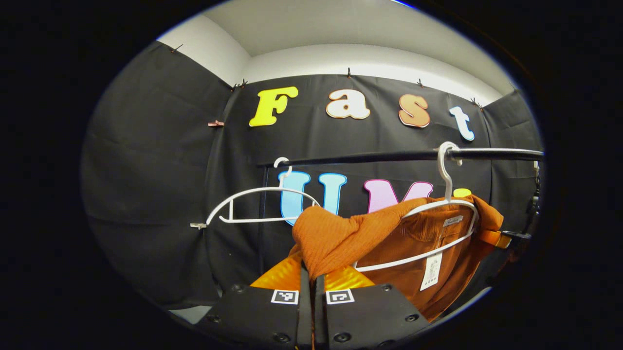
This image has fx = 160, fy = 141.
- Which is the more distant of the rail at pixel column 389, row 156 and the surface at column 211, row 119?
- the surface at column 211, row 119
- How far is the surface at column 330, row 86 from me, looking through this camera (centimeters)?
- 76.7 centimeters
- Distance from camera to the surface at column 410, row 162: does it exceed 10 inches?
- yes
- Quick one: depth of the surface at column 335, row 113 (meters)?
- 0.731 meters
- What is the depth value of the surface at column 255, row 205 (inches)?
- 29.9 inches
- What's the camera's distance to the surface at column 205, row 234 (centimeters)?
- 73.1 centimeters
